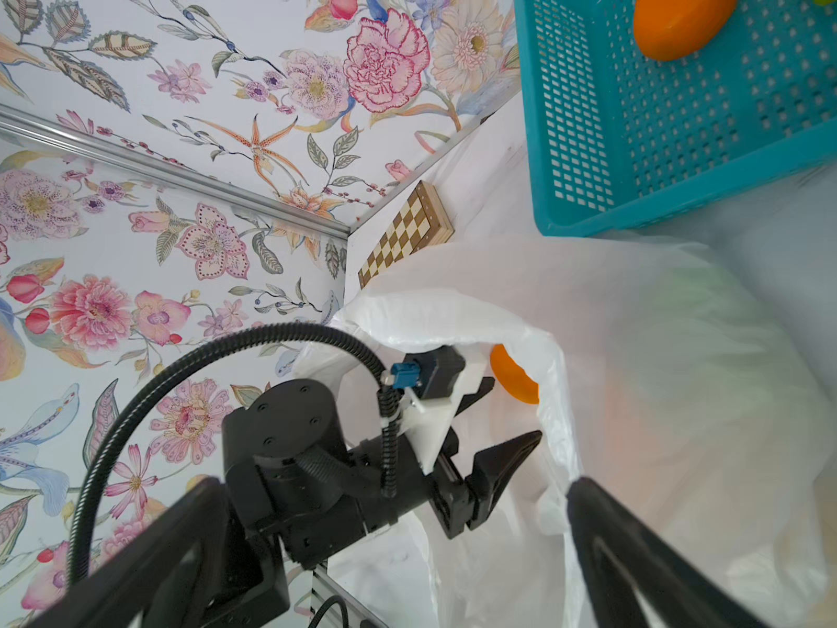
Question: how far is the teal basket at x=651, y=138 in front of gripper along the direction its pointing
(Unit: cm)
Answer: 31 centimeters

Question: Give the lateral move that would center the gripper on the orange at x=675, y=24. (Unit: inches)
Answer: right 10 inches

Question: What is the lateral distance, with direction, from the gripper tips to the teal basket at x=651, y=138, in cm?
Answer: right 26 centimeters

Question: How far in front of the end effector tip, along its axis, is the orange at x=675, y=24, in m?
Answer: 0.31 meters

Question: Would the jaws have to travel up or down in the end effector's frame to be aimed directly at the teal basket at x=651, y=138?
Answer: up

